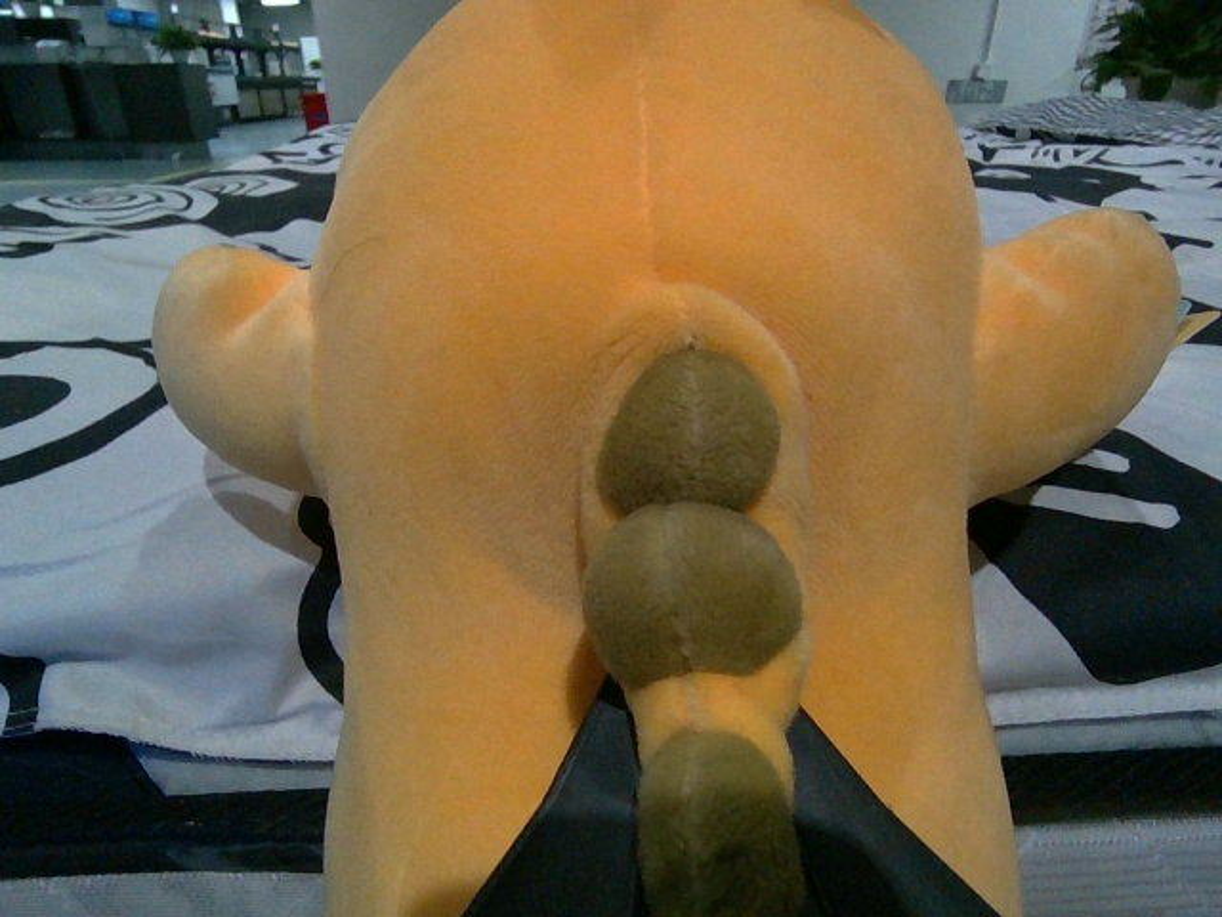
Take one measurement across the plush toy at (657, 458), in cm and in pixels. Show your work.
True size ≈ 16.1 cm
Edge pixels: (224, 458), (1072, 458)
Size in the image = 1072 − 224 = 848 px
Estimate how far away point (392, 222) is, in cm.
9.8
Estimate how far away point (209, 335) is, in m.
0.136
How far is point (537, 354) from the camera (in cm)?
8.7
